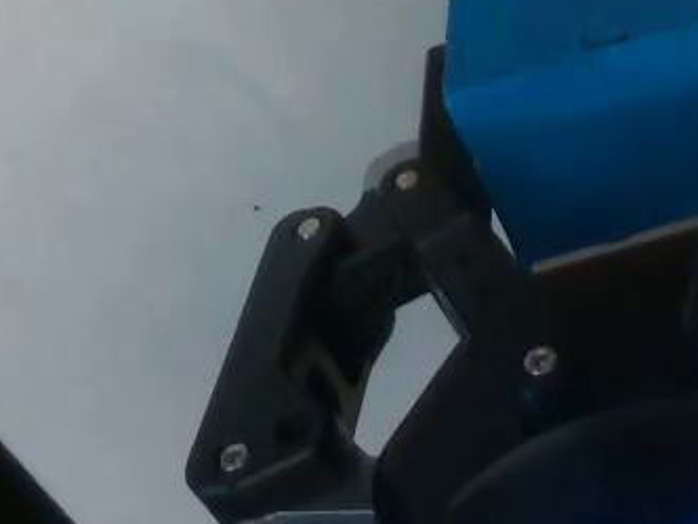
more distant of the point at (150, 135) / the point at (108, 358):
The point at (108, 358)
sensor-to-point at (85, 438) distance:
58.0 cm
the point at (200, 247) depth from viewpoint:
48.7 cm
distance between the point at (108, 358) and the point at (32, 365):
3.5 cm
